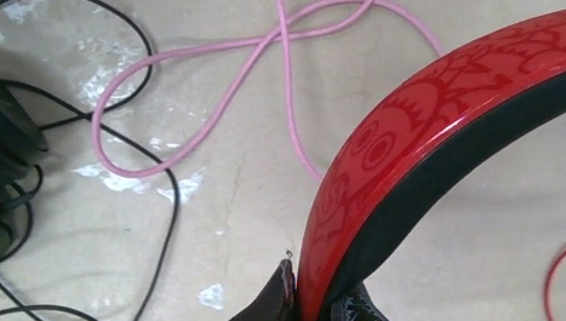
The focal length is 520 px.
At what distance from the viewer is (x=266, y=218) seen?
0.331m

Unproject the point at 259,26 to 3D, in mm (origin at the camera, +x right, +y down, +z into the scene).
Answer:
(-12, -80, 319)

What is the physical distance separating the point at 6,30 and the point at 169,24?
8.7 centimetres

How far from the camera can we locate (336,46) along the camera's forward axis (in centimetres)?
32.2

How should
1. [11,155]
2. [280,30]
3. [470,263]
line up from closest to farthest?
[11,155], [280,30], [470,263]

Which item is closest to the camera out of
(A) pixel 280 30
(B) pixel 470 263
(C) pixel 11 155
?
(C) pixel 11 155

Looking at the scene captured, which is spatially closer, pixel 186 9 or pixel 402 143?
pixel 402 143

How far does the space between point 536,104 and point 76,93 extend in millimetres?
279

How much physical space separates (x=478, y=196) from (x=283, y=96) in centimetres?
14.5

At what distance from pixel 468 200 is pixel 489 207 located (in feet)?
0.053

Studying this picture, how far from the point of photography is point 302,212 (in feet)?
1.089

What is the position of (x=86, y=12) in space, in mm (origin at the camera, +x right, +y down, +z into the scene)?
(-109, -83, 313)

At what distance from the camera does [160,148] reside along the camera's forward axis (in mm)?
324

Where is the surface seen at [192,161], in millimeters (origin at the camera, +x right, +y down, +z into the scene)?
(-54, 1, 325)

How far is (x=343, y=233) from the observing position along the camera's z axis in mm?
105

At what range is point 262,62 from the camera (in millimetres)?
321

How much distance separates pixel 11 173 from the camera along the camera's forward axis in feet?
0.904

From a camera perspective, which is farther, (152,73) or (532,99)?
(152,73)

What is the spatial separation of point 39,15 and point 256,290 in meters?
0.203

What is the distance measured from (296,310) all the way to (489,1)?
0.923 ft

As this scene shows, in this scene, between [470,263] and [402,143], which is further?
[470,263]

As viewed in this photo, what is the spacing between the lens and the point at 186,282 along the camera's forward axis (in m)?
0.333

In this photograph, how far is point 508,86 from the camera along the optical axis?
0.093 meters
